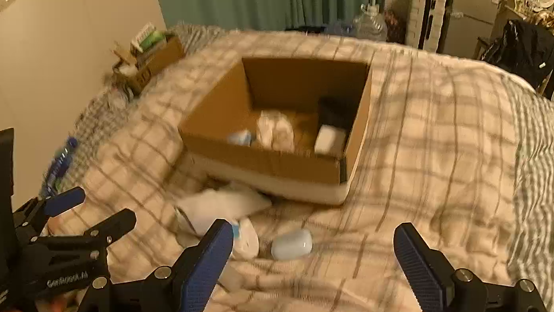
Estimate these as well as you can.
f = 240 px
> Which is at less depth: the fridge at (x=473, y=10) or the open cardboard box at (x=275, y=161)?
open cardboard box
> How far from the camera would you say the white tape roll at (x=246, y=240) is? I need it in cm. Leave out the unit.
28.0
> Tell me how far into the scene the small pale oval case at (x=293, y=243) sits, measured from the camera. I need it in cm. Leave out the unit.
27.4
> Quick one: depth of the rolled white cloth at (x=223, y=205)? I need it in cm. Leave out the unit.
29.4
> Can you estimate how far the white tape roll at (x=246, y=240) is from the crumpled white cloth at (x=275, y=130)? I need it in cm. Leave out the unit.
16.9
